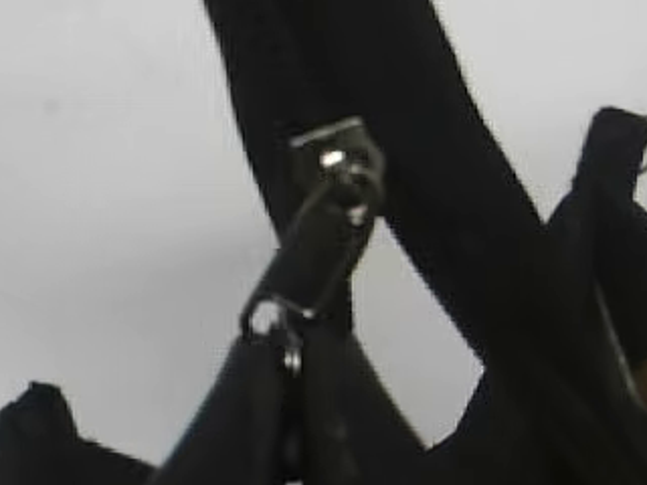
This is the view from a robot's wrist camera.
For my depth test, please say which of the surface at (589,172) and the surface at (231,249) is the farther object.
the surface at (231,249)
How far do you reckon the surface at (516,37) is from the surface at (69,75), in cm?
19.1 cm
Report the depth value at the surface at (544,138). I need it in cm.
38.4 cm
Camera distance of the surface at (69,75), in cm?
42.5 cm
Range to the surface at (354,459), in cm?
9.0 cm
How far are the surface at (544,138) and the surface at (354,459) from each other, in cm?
31.2 cm
